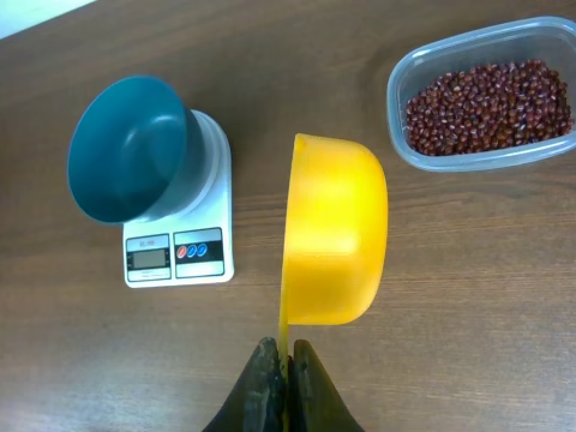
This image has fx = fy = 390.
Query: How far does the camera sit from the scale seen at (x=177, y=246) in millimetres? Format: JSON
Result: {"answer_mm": 470}
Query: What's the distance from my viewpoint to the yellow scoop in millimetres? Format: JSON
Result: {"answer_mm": 101}
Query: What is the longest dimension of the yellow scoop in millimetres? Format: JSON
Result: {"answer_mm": 51}
